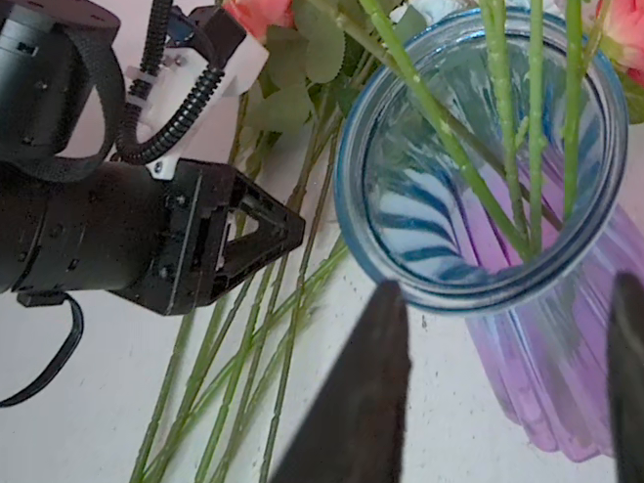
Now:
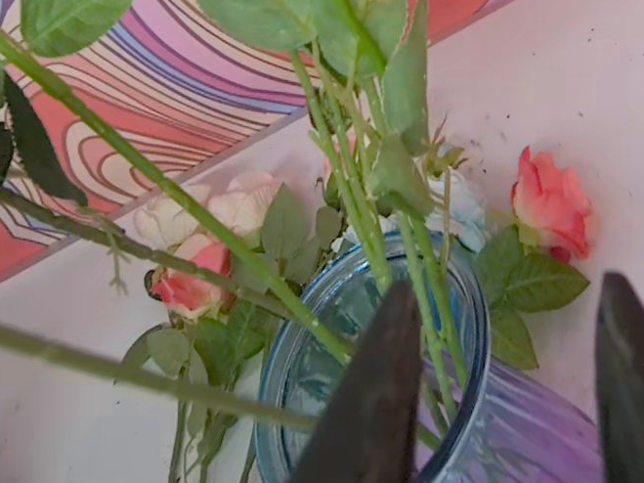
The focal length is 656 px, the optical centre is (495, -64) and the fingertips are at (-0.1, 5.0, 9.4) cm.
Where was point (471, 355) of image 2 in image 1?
[594, 157]
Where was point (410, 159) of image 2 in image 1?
out of view
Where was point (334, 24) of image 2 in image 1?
out of view
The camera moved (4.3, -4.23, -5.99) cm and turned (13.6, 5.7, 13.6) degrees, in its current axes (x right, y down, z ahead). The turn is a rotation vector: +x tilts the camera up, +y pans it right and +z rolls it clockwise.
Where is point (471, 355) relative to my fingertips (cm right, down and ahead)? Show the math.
Same point in image 1: (594, 157)
Lens distortion: small
Corrected for the turn = (594, 157) rotated by (-13.6, -5.7, -13.6) degrees = (609, 317)
Disparity in x = 609 - 471 = 138 px
Pixels from centre = 609 - 495 = 114 px
Depth = (focal length * move right - pixels from centre * move ahead) / disparity = (656 * 4.3 - 114 * (-5.99)) / 138 = (2820.8 - (-682.86)) / 138 = 3503.66 / 138 = 25.4 cm
Right of the camera ≈ -0.9 cm
Down from the camera ≈ 15.2 cm
From the fingertips = (right, down, depth) - fingertips = (-0.9, 15.2, 25.4) - (-0.1, 5.0, 9.4) = (-0.8, 10.2, 16.0) cm
If I closed now, would that point be between the fingertips? no
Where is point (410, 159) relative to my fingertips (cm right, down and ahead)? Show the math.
Same point in image 1: out of view, so can't triangulate
Depth ≈ 23.8 cm
Right of the camera ≈ -3.1 cm
Down from the camera ≈ 7.6 cm
From the fingertips = (right, down, depth) - fingertips = (-3.1, 7.6, 23.8) - (-0.1, 5.0, 9.4) = (-3.0, 2.6, 14.4) cm
If I closed now, would that point be between the fingertips? no
